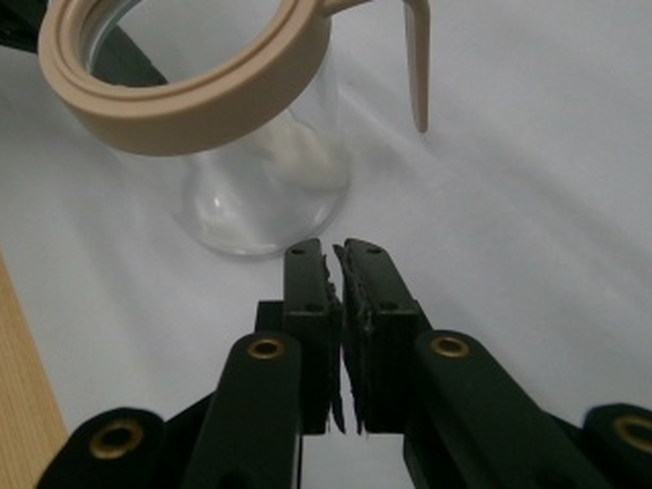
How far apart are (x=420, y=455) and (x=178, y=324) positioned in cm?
13.1

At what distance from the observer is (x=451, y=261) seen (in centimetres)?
17.4

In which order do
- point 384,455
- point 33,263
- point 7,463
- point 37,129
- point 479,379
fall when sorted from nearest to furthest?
point 479,379 < point 384,455 < point 7,463 < point 33,263 < point 37,129

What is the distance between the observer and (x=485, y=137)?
0.195 meters

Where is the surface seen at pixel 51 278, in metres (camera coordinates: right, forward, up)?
(-0.125, 0.192, -0.015)

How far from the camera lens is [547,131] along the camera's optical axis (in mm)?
192

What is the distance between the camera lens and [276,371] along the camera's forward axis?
64 mm

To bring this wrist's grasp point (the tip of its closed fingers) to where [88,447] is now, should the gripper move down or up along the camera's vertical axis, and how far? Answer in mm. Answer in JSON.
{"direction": "down", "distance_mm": 18}

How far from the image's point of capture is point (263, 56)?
0.103 metres

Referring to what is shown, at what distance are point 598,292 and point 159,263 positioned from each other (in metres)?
0.171

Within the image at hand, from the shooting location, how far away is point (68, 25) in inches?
4.65

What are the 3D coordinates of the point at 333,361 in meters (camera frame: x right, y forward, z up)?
(0.001, 0.078, -0.021)

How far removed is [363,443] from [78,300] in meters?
0.133

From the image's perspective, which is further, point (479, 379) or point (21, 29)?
point (21, 29)

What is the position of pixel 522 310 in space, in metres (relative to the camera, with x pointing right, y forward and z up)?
(0.070, 0.164, -0.024)

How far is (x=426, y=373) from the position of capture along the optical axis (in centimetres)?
6.6

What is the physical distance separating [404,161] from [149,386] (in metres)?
0.140

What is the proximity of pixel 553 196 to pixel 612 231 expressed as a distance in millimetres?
24

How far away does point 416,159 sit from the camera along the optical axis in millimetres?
195

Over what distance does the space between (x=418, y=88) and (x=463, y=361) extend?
164 mm

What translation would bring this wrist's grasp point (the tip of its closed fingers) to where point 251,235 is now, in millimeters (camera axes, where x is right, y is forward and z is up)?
(-33, 76, 10)

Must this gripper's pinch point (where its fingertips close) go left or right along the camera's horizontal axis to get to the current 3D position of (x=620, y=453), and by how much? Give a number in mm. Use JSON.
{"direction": "right", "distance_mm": 33}

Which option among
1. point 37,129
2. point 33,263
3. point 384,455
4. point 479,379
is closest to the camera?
point 479,379

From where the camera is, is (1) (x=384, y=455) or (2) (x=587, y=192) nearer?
(1) (x=384, y=455)

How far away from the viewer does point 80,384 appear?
17.1cm

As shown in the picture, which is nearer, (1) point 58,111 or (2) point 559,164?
(2) point 559,164

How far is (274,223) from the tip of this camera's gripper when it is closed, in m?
0.082
